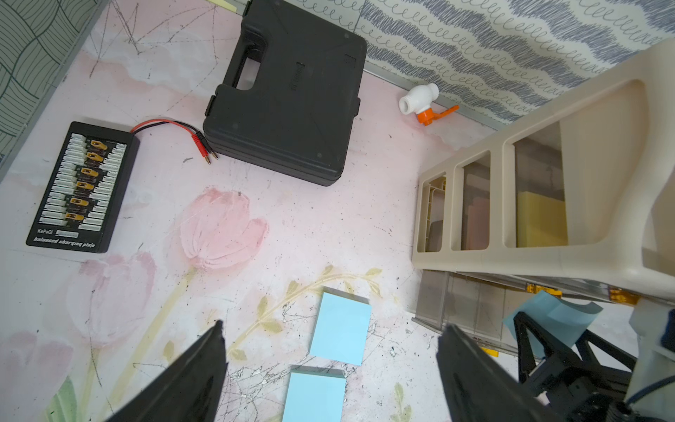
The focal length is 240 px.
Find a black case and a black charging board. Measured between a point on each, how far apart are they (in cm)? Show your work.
Black case: at (280, 125), depth: about 31.0 cm
Black charging board: at (78, 210), depth: about 27.5 cm
Offset in the image plane: about 24.9 cm
Depth offset = 31.0 - 27.5 = 3.5 cm
Distance = sqrt(offset in the image plane^2 + depth offset^2) = sqrt(24.9^2 + 3.5^2) = 25.1 cm
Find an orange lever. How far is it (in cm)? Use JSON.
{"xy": [427, 116], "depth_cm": 44.0}
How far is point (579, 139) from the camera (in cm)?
20.4
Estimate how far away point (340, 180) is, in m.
0.39
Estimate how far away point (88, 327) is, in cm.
27.0
